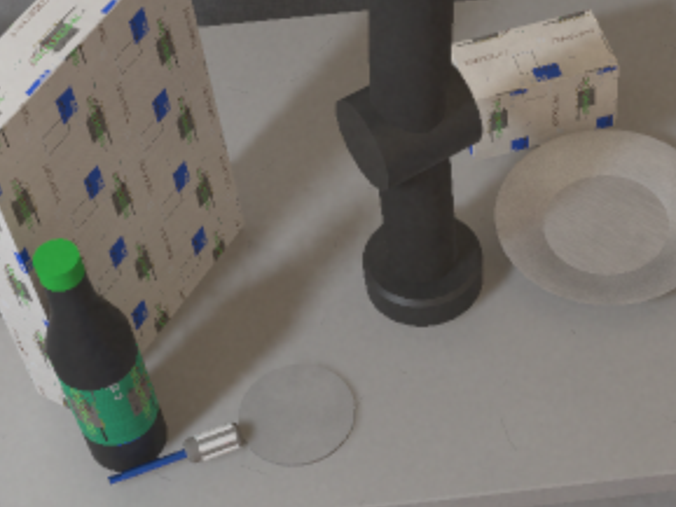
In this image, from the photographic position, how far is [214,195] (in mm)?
1332

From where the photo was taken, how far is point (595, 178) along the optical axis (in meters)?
1.387

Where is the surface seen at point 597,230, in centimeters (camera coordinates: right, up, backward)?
(21.2, 1.9, -135.5)

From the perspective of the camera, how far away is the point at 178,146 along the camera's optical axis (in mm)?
1256

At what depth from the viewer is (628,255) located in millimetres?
1336

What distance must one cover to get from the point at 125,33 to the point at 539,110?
39.6 centimetres

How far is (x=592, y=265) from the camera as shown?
4.377ft

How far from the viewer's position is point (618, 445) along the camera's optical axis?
1237 millimetres

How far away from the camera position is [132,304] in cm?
128.6

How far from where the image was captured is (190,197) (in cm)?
130.1

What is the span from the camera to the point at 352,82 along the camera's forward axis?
58.40 inches

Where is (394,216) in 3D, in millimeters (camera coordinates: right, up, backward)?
(42, 28, -1244)

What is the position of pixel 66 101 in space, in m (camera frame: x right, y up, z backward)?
(-0.176, 0.099, -1.109)
